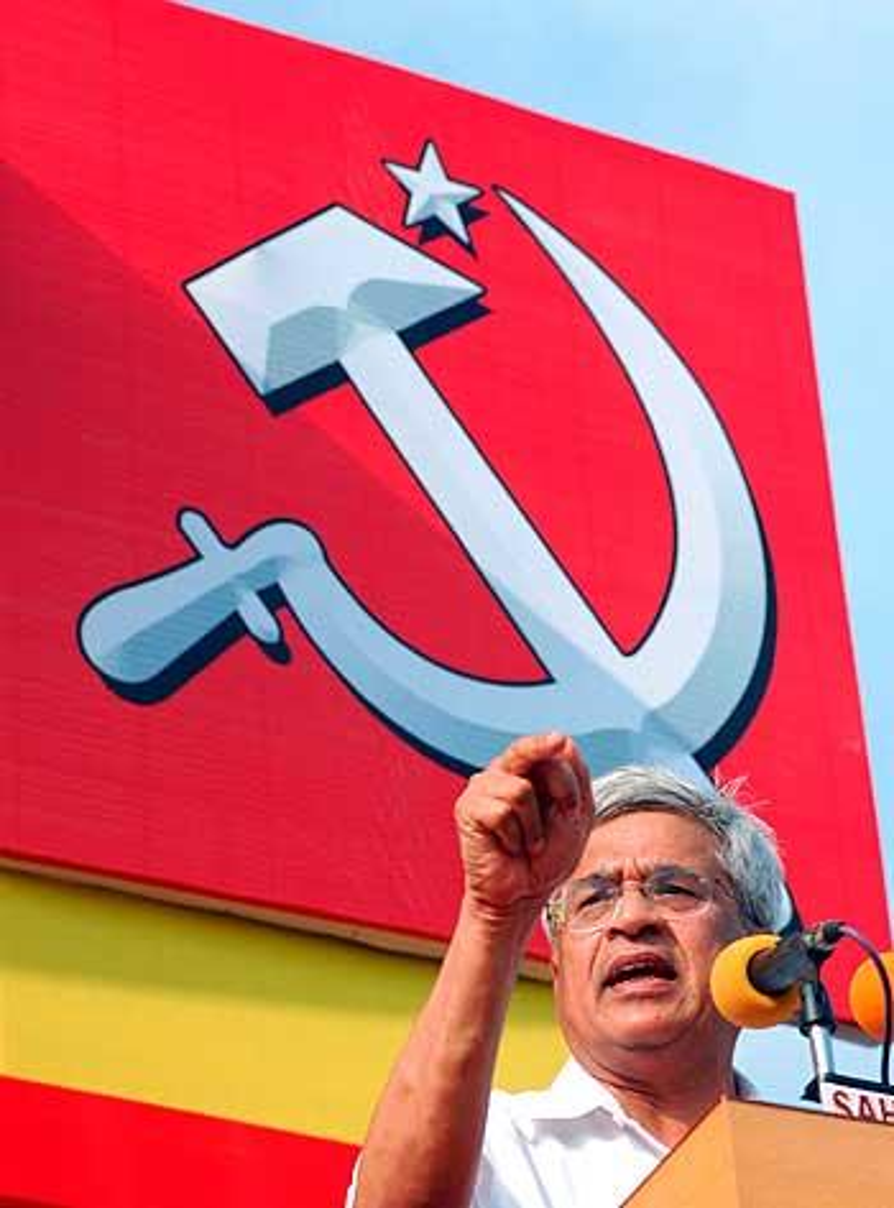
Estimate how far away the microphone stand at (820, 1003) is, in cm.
385.4
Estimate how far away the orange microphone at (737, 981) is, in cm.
385.9
